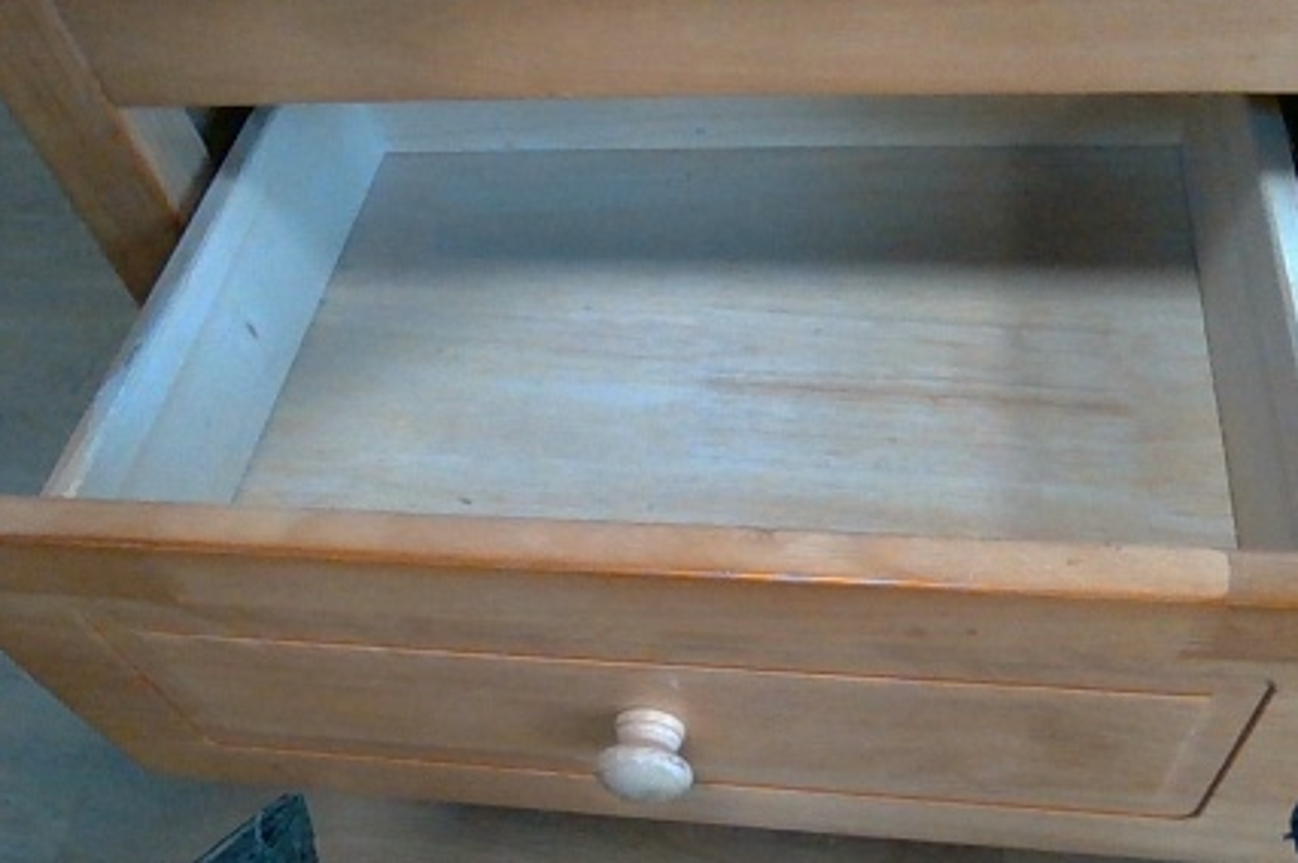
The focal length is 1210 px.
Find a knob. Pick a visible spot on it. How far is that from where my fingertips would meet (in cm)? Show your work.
Where the fingertips would meet: pixel (786, 828), depth ≈ 10.0 cm
Knob: pixel (639, 767), depth ≈ 30.3 cm
Forward = object depth − fingertip depth = 30.3 − 10.0 = 20.3 cm
Right of the fingertips ≈ -2.1 cm
Down from the fingertips ≈ 3.0 cm
Distance = √(forward² + right² + down²) = √(20.3² + (-2.1)² + 3.0²) = 20.6 cm
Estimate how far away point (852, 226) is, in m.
0.467
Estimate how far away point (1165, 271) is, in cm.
43.4
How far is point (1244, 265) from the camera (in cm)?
37.6
